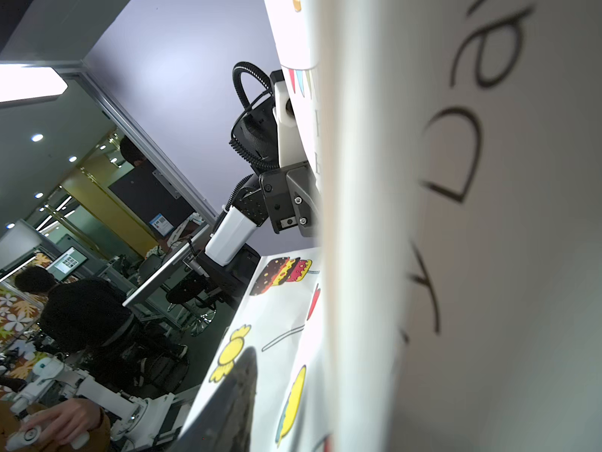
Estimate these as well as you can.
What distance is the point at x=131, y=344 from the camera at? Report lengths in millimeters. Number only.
2624
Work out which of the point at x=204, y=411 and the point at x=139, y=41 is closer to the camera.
point at x=204, y=411
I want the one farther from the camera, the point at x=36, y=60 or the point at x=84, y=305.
point at x=84, y=305
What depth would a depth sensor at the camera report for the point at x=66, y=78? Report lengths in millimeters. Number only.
623
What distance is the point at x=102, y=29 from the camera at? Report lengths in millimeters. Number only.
622
